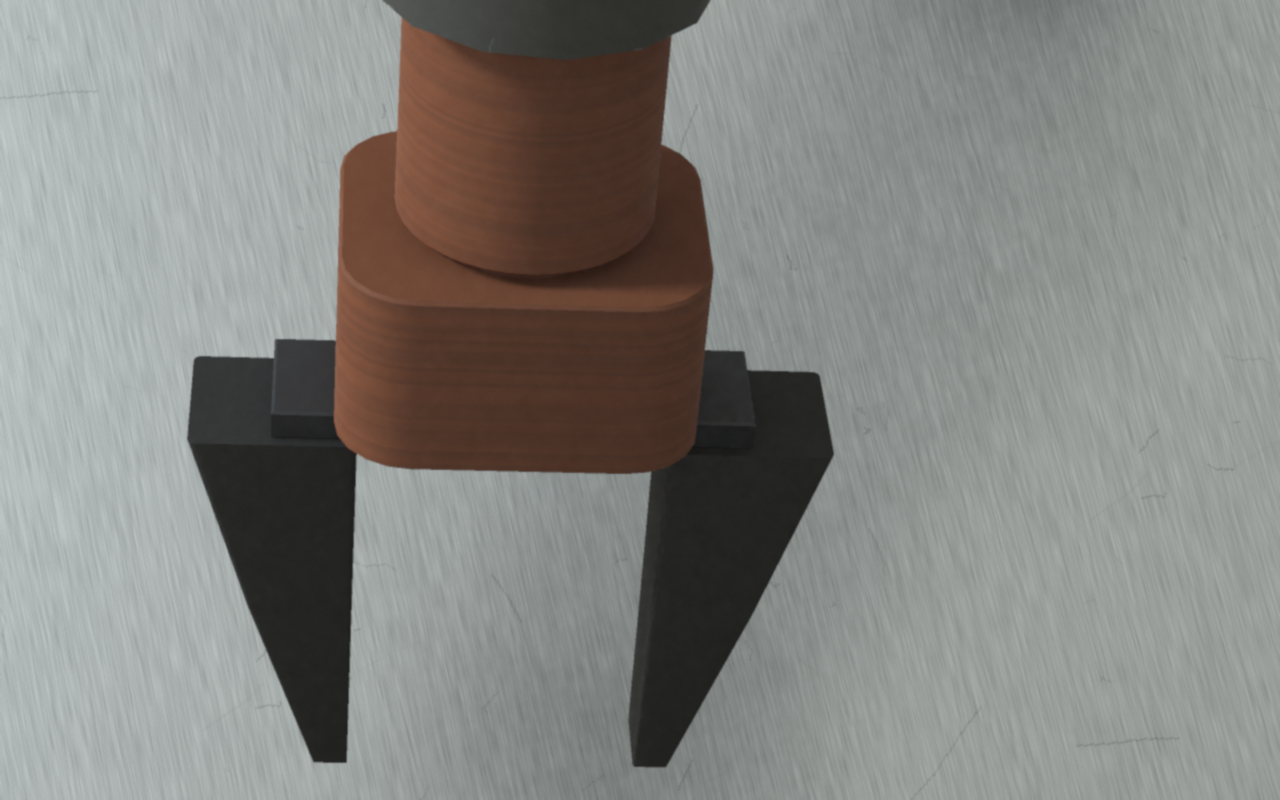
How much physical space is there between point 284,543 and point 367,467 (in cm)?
36.9

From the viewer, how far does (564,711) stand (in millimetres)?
943

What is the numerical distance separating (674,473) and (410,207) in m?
0.074

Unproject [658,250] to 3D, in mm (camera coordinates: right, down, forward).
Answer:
(3, -26, 560)

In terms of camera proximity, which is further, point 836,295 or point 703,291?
point 836,295

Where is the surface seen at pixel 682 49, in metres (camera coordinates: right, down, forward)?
(0.013, -0.108, 0.989)

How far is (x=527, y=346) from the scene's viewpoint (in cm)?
54.8

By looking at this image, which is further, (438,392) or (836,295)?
(836,295)

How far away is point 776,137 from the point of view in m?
0.982

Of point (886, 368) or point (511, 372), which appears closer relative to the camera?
point (511, 372)

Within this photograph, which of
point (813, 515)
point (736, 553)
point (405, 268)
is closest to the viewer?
point (405, 268)

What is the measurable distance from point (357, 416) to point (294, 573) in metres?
0.049

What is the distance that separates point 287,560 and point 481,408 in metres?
0.061

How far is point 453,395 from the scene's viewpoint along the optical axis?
1.815 ft

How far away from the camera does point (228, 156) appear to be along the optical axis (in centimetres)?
98.2

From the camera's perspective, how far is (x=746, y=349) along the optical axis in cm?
96.7

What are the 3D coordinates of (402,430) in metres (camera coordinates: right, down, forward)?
(-0.041, 0.005, 0.557)

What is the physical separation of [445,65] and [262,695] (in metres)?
0.448

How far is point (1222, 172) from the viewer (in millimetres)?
979

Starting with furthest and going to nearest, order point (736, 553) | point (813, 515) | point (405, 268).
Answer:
point (813, 515), point (736, 553), point (405, 268)

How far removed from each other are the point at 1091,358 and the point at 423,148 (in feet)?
1.508

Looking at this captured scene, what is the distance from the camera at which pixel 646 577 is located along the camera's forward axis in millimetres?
618

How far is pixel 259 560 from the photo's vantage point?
1.947 ft
